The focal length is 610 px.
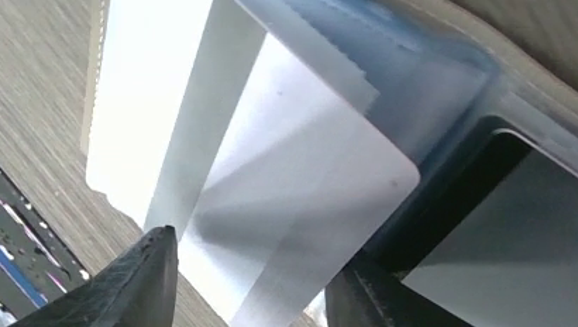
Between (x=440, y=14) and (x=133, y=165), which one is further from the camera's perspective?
(x=133, y=165)

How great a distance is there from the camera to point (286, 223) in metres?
0.129

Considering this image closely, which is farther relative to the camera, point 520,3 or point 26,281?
point 26,281

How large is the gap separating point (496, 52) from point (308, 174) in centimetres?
4.0

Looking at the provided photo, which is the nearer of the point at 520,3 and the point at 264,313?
the point at 520,3

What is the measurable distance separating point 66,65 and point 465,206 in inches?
4.64

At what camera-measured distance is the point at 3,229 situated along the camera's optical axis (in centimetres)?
26.8

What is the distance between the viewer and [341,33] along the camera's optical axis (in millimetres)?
105

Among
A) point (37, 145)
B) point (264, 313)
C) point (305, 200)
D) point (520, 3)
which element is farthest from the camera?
point (37, 145)

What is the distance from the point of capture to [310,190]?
0.395 ft

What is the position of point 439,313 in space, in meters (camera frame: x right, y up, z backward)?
(0.023, -0.023, -0.094)

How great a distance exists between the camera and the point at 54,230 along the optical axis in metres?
0.243

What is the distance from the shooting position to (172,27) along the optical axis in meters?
0.122

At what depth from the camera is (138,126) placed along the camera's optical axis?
5.70 inches

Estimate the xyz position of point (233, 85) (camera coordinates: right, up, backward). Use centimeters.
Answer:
(-1.1, 1.5, -11.8)

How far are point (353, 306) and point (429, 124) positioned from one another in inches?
1.36

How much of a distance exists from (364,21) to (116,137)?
0.256ft

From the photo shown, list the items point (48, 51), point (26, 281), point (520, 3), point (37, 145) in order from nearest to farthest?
1. point (520, 3)
2. point (48, 51)
3. point (37, 145)
4. point (26, 281)

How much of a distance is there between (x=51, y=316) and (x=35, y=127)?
128mm

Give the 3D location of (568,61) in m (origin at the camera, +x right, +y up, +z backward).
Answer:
(0.046, 0.017, -0.102)

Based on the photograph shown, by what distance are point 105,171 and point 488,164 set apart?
10.1 cm

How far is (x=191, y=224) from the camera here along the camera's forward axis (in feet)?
0.491

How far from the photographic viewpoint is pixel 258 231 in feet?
0.443
